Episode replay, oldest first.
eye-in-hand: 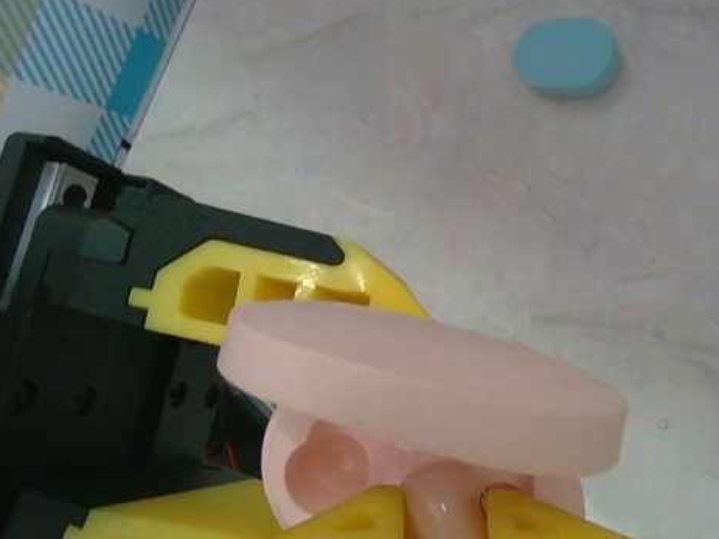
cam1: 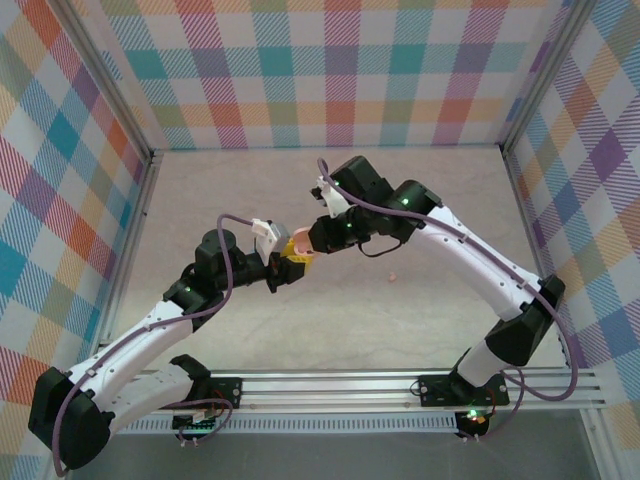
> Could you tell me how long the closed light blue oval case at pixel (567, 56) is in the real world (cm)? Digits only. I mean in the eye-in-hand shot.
6.2
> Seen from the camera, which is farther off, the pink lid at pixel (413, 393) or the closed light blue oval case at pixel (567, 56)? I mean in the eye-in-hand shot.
closed light blue oval case
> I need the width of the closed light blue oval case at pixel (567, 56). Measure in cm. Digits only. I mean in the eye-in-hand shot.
4.4
